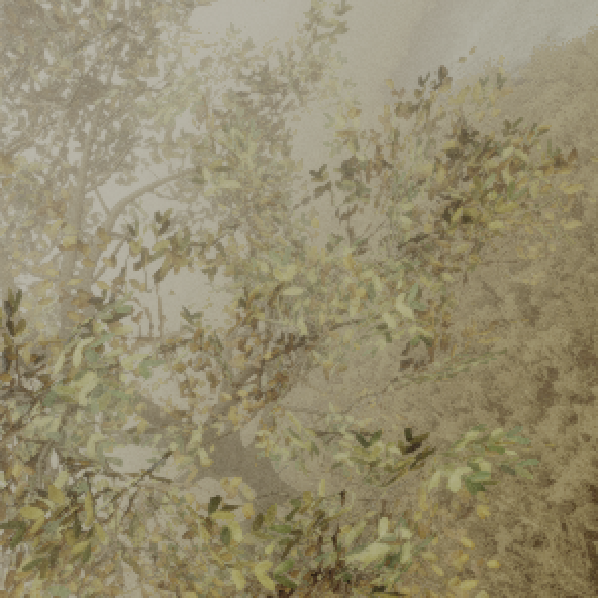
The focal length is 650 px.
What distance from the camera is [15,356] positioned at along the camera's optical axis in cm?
287

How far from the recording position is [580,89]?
1232 cm

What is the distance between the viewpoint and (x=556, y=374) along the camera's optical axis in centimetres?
953

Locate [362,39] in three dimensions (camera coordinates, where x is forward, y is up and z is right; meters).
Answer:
(24.28, 9.20, 1.94)

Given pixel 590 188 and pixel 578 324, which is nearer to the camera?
pixel 578 324

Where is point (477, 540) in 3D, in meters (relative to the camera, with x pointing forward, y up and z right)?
(8.41, -2.96, 2.06)

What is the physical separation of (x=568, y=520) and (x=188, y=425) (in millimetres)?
4569

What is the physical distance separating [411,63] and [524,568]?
53.3 feet

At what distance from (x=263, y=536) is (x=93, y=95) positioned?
6.21 metres

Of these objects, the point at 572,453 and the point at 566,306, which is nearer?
the point at 572,453

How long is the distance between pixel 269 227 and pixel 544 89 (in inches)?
309

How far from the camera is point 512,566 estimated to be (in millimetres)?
7600

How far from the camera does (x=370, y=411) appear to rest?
11.2 meters

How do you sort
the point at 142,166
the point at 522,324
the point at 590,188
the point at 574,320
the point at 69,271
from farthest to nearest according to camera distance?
the point at 142,166 > the point at 590,188 > the point at 522,324 > the point at 574,320 > the point at 69,271

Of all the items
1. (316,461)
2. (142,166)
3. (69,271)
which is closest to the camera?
(69,271)

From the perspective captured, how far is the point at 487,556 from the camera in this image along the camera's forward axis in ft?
27.2

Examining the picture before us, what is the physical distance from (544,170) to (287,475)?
697 cm

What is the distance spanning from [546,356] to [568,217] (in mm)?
2723

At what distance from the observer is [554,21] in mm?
15677

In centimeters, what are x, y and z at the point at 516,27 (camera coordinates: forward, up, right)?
(1691, 639, 484)

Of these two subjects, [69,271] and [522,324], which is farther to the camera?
[522,324]

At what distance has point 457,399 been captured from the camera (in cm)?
1001

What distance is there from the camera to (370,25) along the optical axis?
82.6 ft
